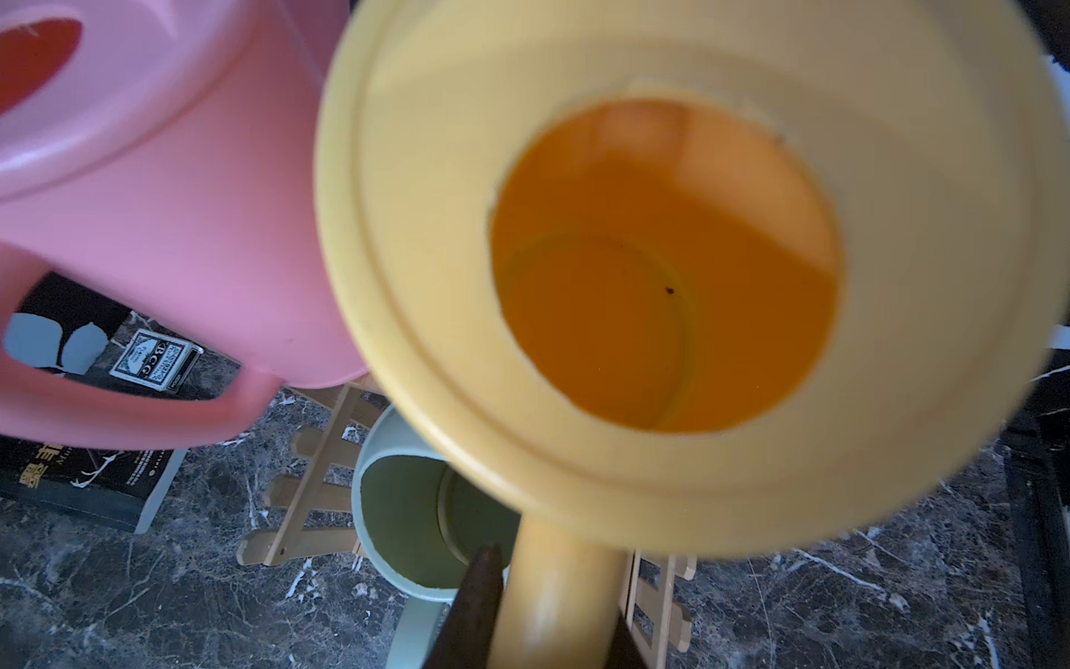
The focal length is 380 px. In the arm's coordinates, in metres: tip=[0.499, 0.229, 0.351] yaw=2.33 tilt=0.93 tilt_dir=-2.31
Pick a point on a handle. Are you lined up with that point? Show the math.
Handle: at (566, 575)
Spot straight below the gripper: (532, 557)
Gap right in the picture ≈ 0.009 m
Gap up in the picture ≈ 0.000 m
Picture right, in the arm's axes = (cos(yaw), sin(yaw)) = (cos(2.33), sin(2.33)) = (-0.688, 0.725)
Picture up, in the arm's axes = (-sin(yaw), cos(yaw)) = (-0.725, -0.688)
Move = gap right * picture right + gap up * picture up = 0.009 * (-0.688, 0.725) + 0.000 * (-0.725, -0.688) = (-0.006, 0.007) m
New position = tip + move = (0.499, 0.229) + (-0.006, 0.007) = (0.493, 0.236) m
Distance to move = sqrt((-0.006)^2 + 0.007^2) = 0.009 m
Lined up (within 0.02 m)? 0.009 < 0.02, so yes
